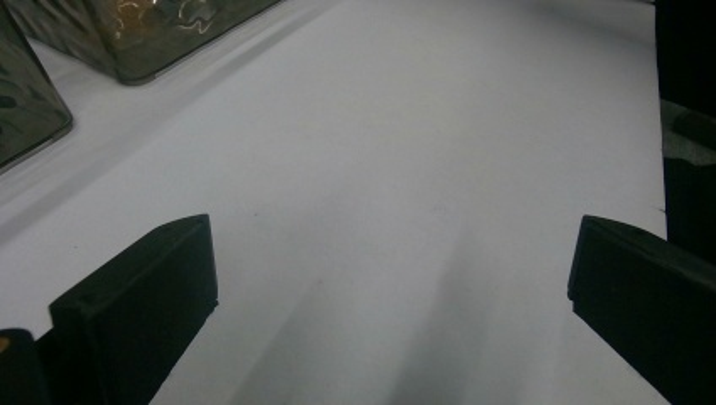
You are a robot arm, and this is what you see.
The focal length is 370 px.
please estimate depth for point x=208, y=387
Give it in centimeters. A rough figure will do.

11cm.

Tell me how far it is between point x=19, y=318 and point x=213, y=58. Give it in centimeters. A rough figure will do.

About 16cm apart.

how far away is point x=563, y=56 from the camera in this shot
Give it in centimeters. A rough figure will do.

Somewhere near 27cm.

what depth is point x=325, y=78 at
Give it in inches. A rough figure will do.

Around 8in.

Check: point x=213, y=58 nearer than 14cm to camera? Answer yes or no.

No

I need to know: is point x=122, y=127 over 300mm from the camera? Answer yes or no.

No

